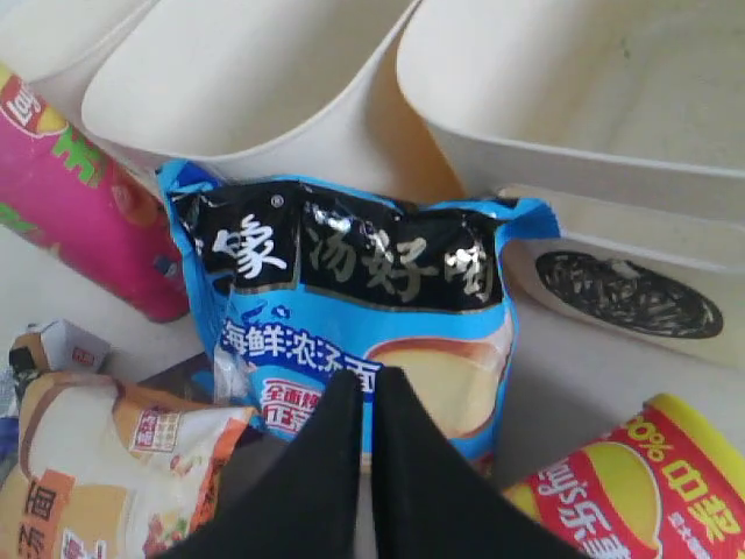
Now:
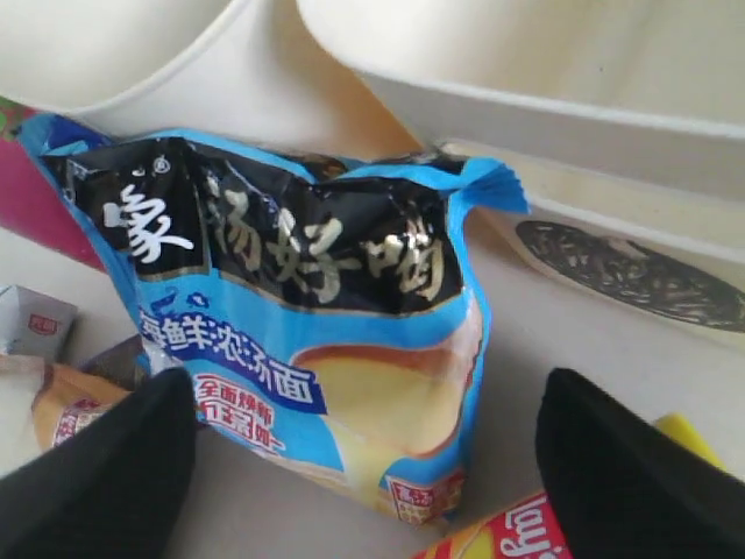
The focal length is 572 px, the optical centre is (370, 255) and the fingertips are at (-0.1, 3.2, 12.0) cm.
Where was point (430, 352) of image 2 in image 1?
[479, 344]
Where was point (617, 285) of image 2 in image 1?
[610, 307]
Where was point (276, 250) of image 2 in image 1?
[370, 262]
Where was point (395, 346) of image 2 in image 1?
[454, 338]
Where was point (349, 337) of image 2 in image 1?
[419, 331]
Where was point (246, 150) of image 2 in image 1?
[348, 191]
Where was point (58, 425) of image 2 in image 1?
[139, 424]
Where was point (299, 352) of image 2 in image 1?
[375, 346]
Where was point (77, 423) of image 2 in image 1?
[157, 422]
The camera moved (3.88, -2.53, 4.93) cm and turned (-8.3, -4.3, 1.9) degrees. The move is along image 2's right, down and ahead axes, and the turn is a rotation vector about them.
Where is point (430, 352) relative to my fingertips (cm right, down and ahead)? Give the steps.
Match in image 1: (479, 344)
Lens distortion: small
Without the rotation = (479, 344) rotated by (8.3, 4.3, -1.9) degrees = (524, 257)
Parallax in y = 257 - 352 = -95 px
Pixels from centre = 257 - 255 = 2 px
Depth = (focal length * move down - pixels from centre * move ahead) / parallax = (572 * (-2.53) - 2 * 4.93) / (-95) = (-1447.16 - 9.86) / (-95) = -1457.02 / (-95) = 15.3 cm
Right of the camera = (x - centre x) * depth / focal length = (430 - 370) * 15.3 / 572 = 1.6 cm
Down from the camera = (y - centre y) * depth / focal length = (352 - 255) * 15.3 / 572 = 2.6 cm
Offset = (right, down, depth) - fingertips = (1.6, 2.6, 15.3) - (-0.1, 3.2, 12.0) = (1.7, -0.6, 3.3) cm
Between the fingers? no
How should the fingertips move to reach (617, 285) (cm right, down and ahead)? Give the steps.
Match in image 1: (610, 307)
Lens distortion: small
Without the rotation = (610, 307) rotated by (8.3, 4.3, -1.9) degrees = (662, 215)
Parallax in y = 215 - 285 = -70 px
Pixels from centre = 215 - 255 = -40 px
Depth = (focal length * move down - pixels from centre * move ahead) / parallax = (572 * (-2.53) - (-40) * 4.93) / (-70) = (-1447.16 - (-197.2)) / (-70) = -1249.96 / (-70) = 17.9 cm
Right of the camera = (x - centre x) * depth / focal length = (617 - 370) * 17.9 / 572 = 7.7 cm
Down from the camera = (y - centre y) * depth / focal length = (285 - 255) * 17.9 / 572 = 0.9 cm
Offset = (right, down, depth) - fingertips = (7.7, 0.9, 17.9) - (-0.1, 3.2, 12.0) = (7.8, -2.3, 5.9) cm
Between the fingers? no
